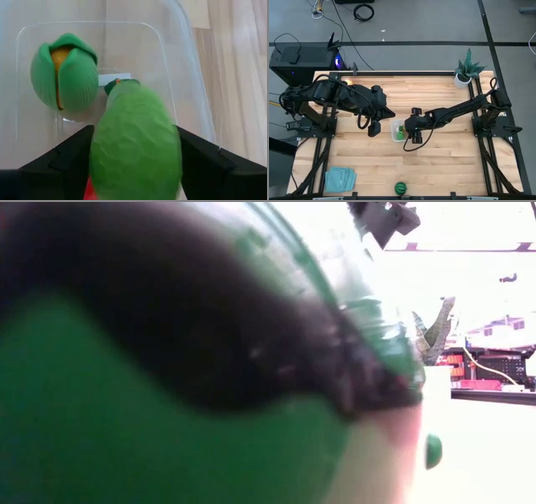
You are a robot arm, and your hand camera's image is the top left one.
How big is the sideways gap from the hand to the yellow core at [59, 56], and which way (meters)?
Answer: Left 0.042 m
